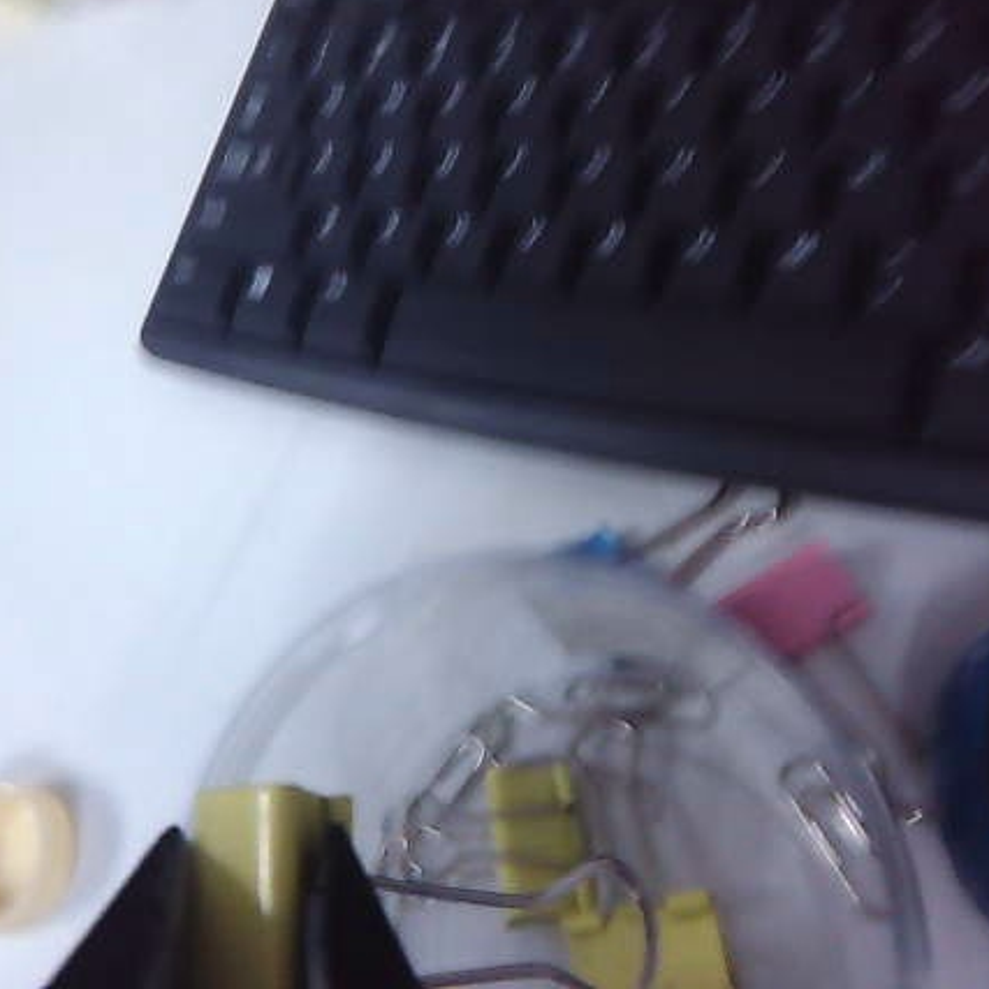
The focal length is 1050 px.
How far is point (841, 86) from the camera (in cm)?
22.3
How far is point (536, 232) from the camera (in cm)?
24.6
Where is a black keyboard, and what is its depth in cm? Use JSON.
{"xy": [709, 188], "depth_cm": 22.7}
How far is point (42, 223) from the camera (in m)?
0.373
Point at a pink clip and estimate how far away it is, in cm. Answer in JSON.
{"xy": [802, 601], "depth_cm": 19.5}
